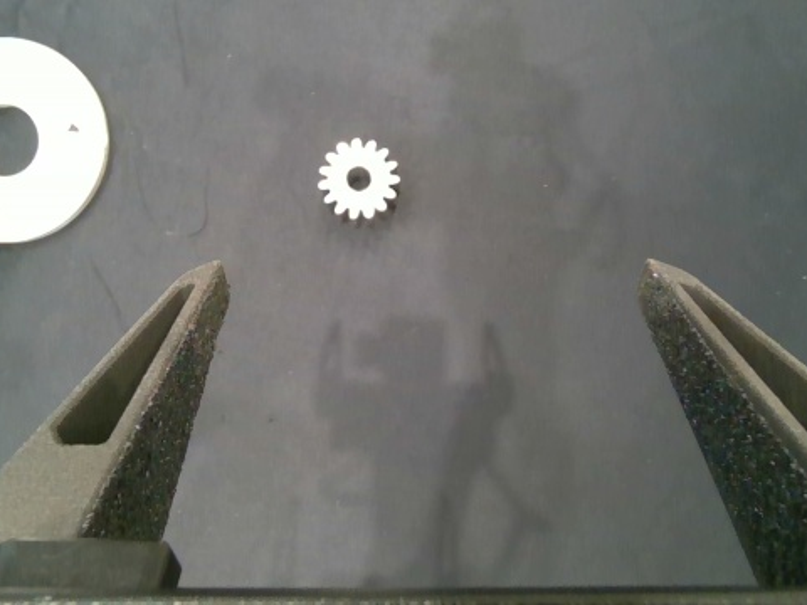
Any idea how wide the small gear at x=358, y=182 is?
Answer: About 4.7 centimeters.
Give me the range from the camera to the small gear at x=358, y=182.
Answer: About 35.8 centimeters.
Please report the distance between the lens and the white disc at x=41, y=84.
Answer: About 36.7 centimeters.
